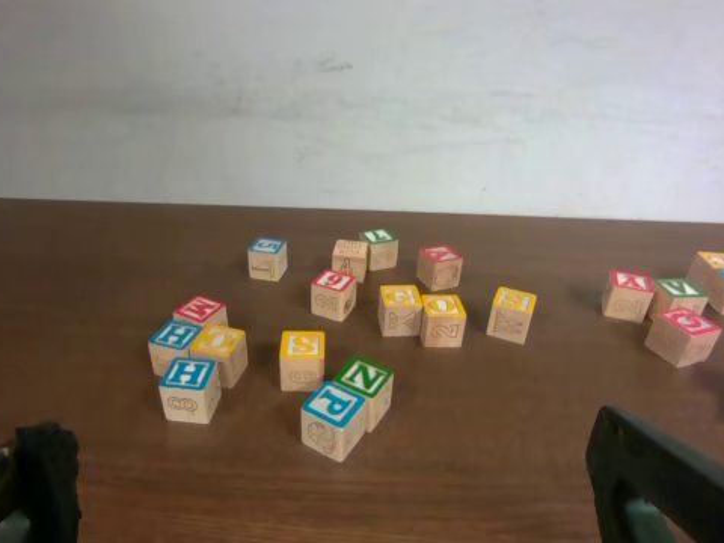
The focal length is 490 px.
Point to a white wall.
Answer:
[362, 91]

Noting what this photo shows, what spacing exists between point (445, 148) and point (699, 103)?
27.1cm

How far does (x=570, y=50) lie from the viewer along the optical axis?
1.758 ft

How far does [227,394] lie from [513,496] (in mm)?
191

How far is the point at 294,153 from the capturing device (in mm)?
593

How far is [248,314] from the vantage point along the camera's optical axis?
419 mm

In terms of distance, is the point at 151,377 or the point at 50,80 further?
the point at 50,80

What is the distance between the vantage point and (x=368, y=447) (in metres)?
0.303

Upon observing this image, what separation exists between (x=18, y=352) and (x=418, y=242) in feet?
1.301

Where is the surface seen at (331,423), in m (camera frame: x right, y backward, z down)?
(-0.018, -0.279, 0.087)

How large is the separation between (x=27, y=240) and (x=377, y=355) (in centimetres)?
42.8

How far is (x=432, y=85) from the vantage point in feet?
1.815

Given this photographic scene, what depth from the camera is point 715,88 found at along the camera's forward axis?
0.556 metres

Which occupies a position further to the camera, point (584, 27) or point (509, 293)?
point (584, 27)

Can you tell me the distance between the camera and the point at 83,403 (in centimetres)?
31.8

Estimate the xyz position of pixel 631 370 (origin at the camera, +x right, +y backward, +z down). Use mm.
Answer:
(199, -382, 74)

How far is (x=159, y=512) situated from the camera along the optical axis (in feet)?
0.838

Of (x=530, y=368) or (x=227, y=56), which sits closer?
(x=530, y=368)
